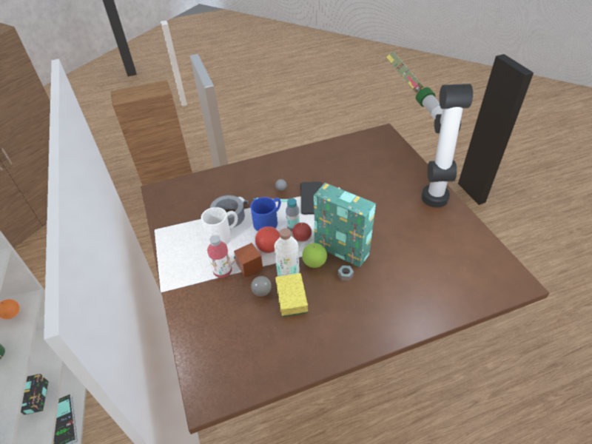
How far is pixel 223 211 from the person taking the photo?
137.9 cm

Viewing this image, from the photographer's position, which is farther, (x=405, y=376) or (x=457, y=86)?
(x=405, y=376)

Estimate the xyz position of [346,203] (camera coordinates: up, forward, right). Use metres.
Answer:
(0.049, 1.212, 0.137)

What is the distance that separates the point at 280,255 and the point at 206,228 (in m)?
0.274

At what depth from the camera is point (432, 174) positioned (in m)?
1.413

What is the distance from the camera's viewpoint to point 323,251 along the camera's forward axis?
4.286 feet

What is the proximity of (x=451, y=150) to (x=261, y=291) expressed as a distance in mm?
716

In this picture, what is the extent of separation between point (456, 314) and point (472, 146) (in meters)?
1.783

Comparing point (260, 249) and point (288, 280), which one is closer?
point (288, 280)

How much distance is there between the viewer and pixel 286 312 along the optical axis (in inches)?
47.59

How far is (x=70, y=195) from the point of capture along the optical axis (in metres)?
0.941

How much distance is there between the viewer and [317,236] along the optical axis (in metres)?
1.356

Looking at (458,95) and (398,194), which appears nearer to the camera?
(458,95)

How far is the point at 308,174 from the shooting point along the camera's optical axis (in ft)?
5.385

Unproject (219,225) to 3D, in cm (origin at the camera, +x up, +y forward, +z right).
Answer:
(-1.0, 134.0, -23.0)

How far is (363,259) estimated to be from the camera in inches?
52.40

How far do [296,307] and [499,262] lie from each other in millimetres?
626

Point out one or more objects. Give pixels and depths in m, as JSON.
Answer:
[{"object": "nut", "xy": [345, 269], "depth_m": 1.315}, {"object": "mug", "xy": [220, 228], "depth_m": 1.349}, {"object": "bottle", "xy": [291, 214], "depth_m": 1.384}, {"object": "sponge", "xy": [291, 294], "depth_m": 1.225}]
